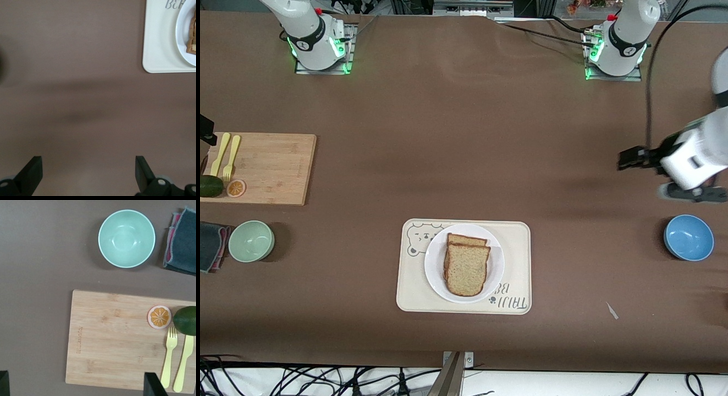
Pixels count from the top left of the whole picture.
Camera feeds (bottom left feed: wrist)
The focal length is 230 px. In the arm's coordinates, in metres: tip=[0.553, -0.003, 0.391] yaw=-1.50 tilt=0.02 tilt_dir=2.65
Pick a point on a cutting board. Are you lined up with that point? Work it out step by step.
Cutting board: pixel (131, 340)
Spot straight below the gripper: (89, 298)
Error right in the image ≈ 0.100 m
Error up in the image ≈ -0.102 m
Image right, in the arm's axes = (cos(yaw), sin(yaw)) = (cos(-1.50), sin(-1.50)) = (0.071, -0.997)
Image up, in the arm's axes = (-sin(yaw), cos(yaw)) = (0.997, 0.071)
Move = error right × image right + error up × image up = 0.100 × (0.071, -0.997) + (-0.102) × (0.997, 0.071) = (-0.095, -0.107) m
New position = tip + move = (0.553, -0.003) + (-0.095, -0.107) = (0.458, -0.110) m
Length of the move = √((-0.095)² + (-0.107)²) = 0.143 m
Lined up (within 0.02 m)? 0.143 ≥ 0.02, so no
